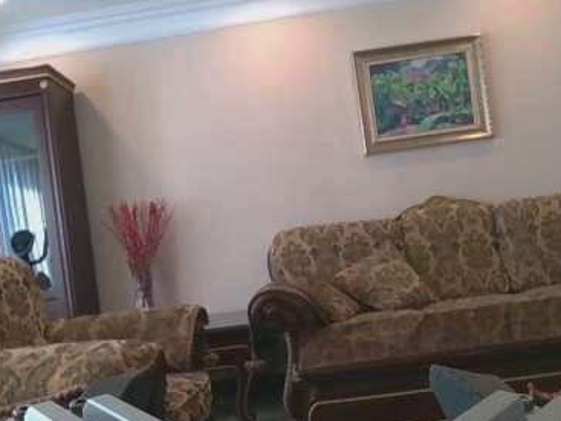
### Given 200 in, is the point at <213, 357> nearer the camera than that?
Yes

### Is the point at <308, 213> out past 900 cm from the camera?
No

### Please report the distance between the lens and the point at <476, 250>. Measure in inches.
134.8 in

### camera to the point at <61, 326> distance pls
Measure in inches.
92.7 in

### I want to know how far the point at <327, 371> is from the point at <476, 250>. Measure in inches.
80.9 in

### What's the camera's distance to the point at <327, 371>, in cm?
162.6 cm

